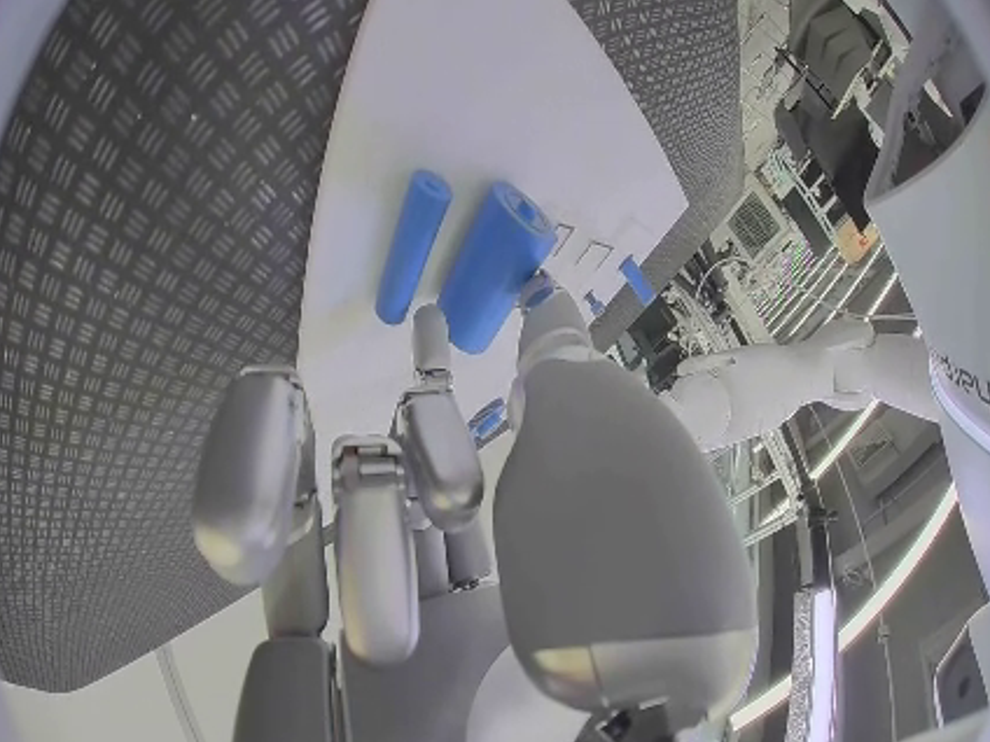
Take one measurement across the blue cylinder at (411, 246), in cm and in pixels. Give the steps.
Actual size ~ 5.6 cm
Opposite edges: (386, 323), (435, 174)
Apparent size = sqrt((435 - 386)**2 + (323 - 174)**2) = 157 px
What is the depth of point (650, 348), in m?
1.621
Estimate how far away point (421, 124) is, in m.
0.091
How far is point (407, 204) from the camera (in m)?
0.105
